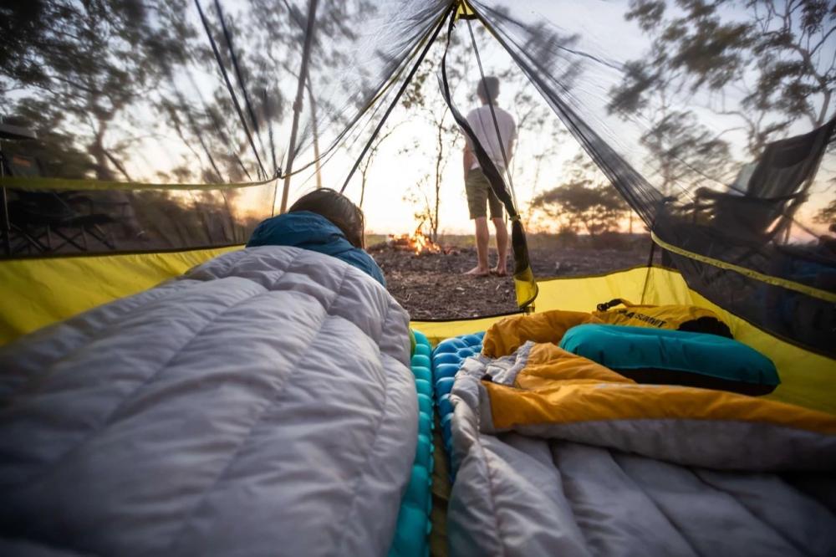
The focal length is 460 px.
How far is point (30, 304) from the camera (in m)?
0.745
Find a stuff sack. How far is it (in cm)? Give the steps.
Position in the image: (662, 318)
Endpoints: (593, 311), (727, 324)
Apparent span = √((727 - 593)² + (324 - 311)²) = 135 px
Real span ≈ 28.4 cm
Distance = focal length × real span / apparent span = 460 × 28.4 / 135 = 96.8 cm
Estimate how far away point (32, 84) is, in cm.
70.4
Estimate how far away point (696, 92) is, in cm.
95.3
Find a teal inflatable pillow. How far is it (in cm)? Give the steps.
Position in the image: (674, 358)
Endpoints: (563, 338), (777, 375)
Apparent span = √((777 - 563)² + (375 - 338)²) = 217 px
Real span ≈ 37.0 cm
Distance = focal length × real span / apparent span = 460 × 37.0 / 217 = 78.4 cm
